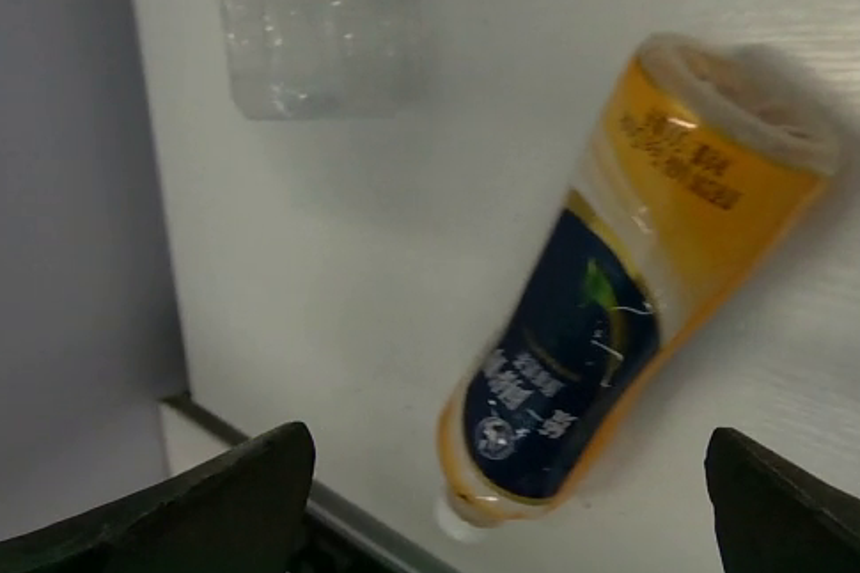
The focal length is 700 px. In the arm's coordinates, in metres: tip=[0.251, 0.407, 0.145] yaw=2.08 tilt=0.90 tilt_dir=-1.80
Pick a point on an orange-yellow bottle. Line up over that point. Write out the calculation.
Orange-yellow bottle: pixel (701, 164)
Where the gripper would land: (765, 328)
Offset right in the image: about 0.005 m (measured in the arm's xy plane; from this camera angle, the point appears left of the landing spot)
Offset up in the image: about 0.056 m
Image right, in the arm's axes = (cos(yaw), sin(yaw)) = (cos(2.08), sin(2.08)) = (-0.487, 0.873)
Image up, in the arm's axes = (-sin(yaw), cos(yaw)) = (-0.873, -0.487)
Move = offset right * image right + offset up * image up = 0.005 * (-0.487, 0.873) + 0.056 * (-0.873, -0.487) = (-0.051, -0.023) m
New position = tip + move = (0.251, 0.407) + (-0.051, -0.023) = (0.200, 0.384) m
Distance to move = sqrt((-0.051)^2 + (-0.023)^2) = 0.056 m
Lined up before the move (within 0.02 m)? 0.056 >= 0.02, so no
